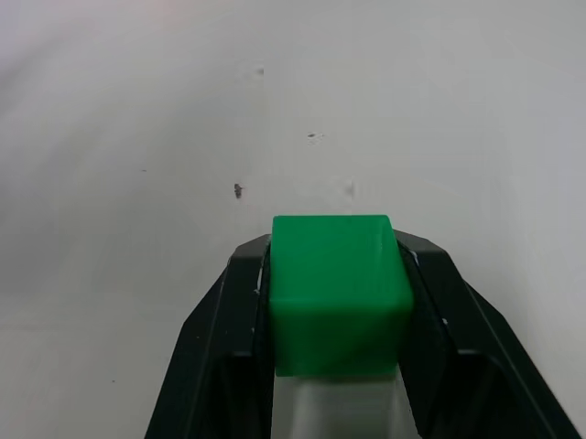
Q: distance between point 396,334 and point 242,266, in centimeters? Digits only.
3
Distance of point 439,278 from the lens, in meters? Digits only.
0.07
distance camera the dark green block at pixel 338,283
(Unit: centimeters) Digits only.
7
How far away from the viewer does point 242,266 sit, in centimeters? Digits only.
7
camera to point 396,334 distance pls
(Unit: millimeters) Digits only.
72
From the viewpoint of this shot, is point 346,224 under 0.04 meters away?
No.
